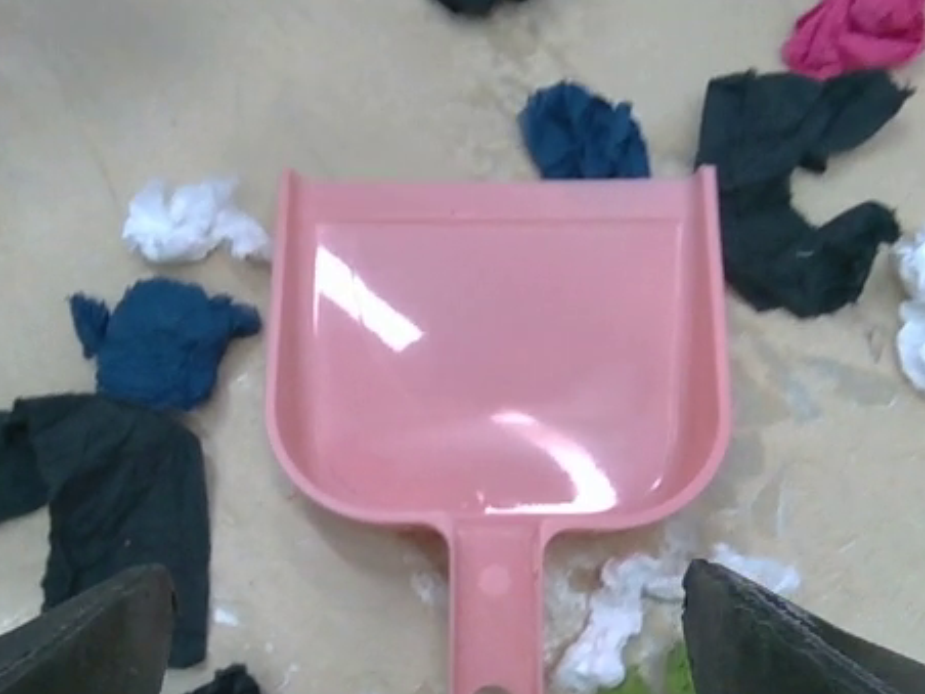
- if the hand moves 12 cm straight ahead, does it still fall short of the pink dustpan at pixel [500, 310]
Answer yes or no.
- Yes.
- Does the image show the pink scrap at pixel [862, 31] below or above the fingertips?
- Above.
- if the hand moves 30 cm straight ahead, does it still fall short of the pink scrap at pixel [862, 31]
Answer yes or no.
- No.
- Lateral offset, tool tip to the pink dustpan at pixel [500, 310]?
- Right 2.6 cm.
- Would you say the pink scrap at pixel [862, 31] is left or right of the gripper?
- Right.
